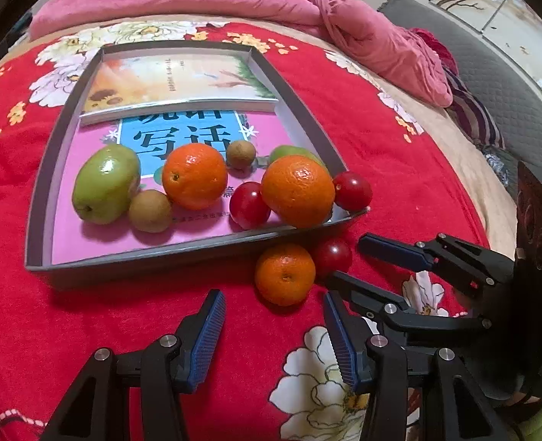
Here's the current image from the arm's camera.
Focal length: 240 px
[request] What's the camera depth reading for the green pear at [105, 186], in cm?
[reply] 10.4 cm.
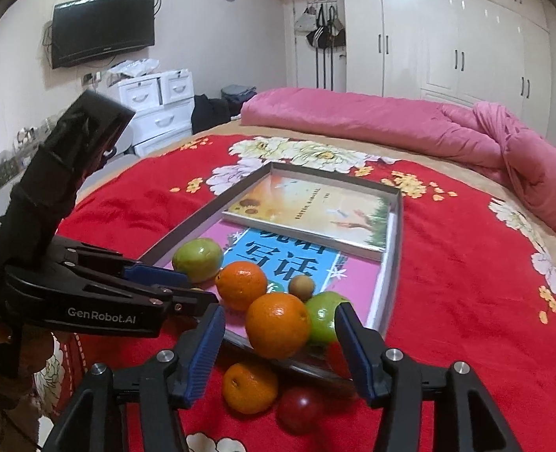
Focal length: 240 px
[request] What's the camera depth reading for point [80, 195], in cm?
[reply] 46.8 cm.
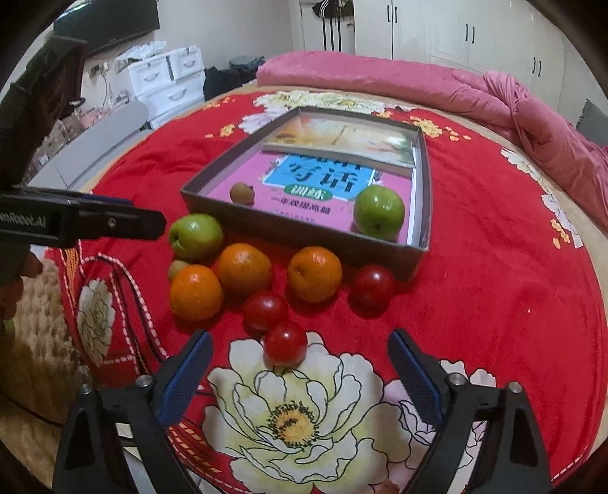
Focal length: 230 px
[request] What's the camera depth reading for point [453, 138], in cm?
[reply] 31.2 cm.
